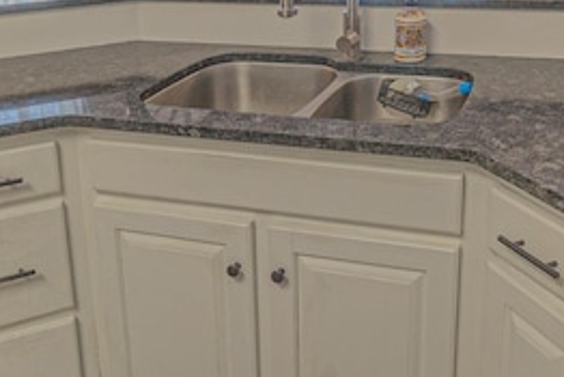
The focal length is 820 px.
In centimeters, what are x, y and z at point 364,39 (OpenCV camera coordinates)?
(24, -43, 236)

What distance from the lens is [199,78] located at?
7.57ft

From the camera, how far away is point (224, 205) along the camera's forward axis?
1.86 m

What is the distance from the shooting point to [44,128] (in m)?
1.93

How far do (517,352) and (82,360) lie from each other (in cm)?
114

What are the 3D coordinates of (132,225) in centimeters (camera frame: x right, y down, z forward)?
(-33, 8, 198)

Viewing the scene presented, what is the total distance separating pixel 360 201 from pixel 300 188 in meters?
0.14

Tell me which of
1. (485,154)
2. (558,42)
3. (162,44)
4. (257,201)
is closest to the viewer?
(485,154)

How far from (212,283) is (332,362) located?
12.9 inches

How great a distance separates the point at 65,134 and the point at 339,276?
703mm

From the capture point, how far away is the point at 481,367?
167 cm

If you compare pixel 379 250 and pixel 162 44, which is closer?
pixel 379 250

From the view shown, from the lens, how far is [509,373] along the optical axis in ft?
5.21

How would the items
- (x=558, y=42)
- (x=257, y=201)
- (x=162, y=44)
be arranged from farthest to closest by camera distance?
(x=162, y=44) > (x=558, y=42) > (x=257, y=201)

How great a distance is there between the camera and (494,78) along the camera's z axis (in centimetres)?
202

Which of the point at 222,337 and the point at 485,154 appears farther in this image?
the point at 222,337

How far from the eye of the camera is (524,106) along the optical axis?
1780mm

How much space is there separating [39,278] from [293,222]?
0.66 m

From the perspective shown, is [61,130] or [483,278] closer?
[483,278]

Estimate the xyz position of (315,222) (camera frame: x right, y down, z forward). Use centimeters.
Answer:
(7, 7, 176)

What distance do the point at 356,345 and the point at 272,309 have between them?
21cm

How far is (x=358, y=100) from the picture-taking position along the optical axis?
2.20m

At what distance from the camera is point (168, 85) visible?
86.1 inches
